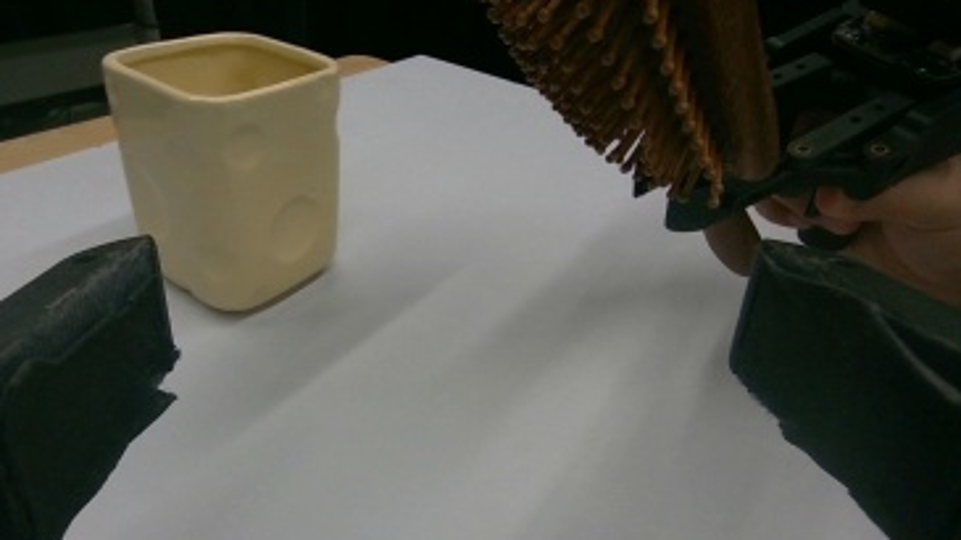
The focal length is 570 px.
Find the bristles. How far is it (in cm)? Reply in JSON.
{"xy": [601, 61], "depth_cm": 14.1}
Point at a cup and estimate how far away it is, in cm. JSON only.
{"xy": [227, 162], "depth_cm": 22.8}
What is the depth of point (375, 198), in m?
0.392
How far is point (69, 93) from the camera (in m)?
1.605
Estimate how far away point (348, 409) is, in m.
0.242
